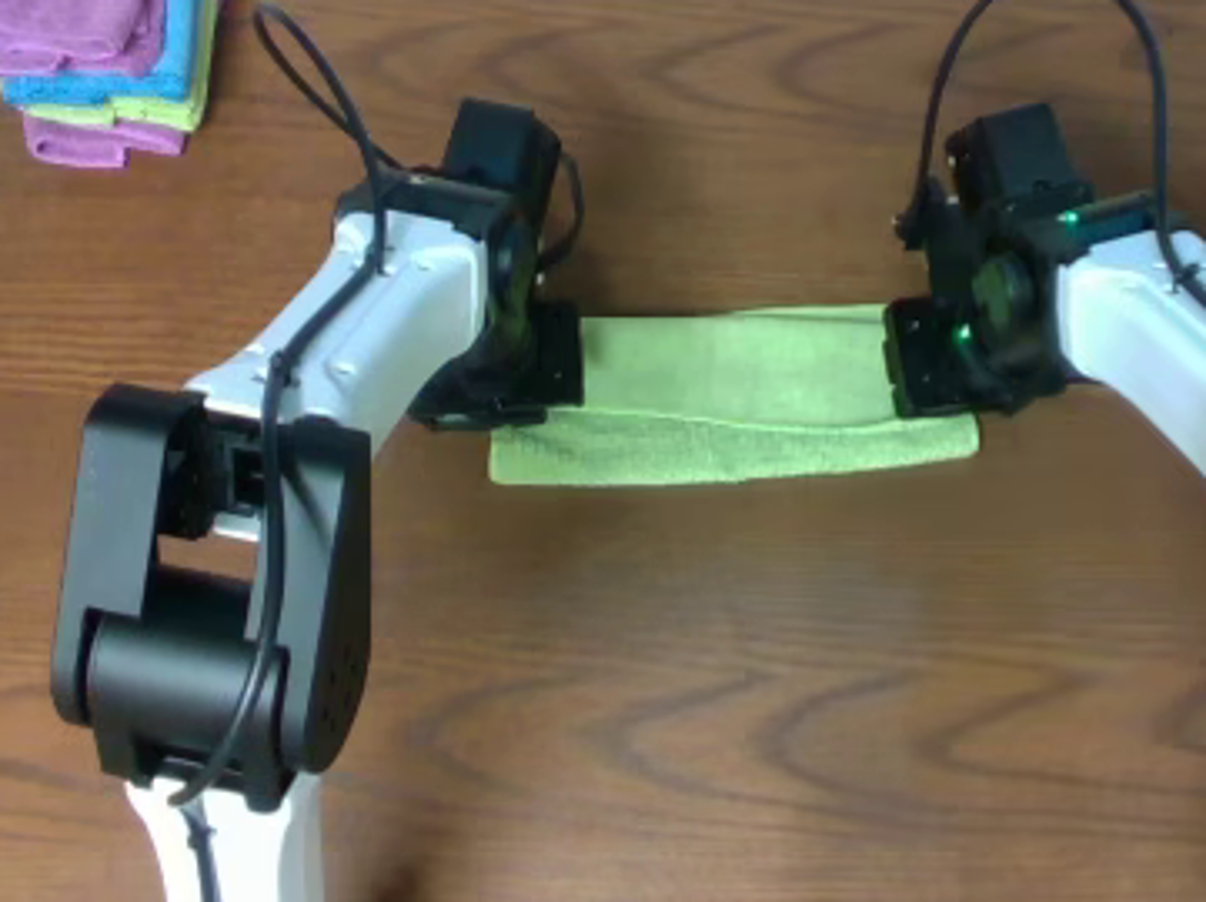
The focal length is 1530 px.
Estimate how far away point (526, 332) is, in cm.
81.5
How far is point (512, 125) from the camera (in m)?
0.77
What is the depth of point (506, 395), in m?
0.85
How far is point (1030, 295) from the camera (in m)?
0.71
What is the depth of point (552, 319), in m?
0.87
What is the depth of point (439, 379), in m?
0.87
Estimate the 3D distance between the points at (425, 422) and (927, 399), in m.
0.28
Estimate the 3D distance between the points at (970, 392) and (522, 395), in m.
0.25
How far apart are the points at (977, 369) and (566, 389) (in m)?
0.23
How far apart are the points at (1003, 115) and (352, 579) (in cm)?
41.6
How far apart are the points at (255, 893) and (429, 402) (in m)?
0.34
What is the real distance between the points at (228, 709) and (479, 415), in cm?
36.8
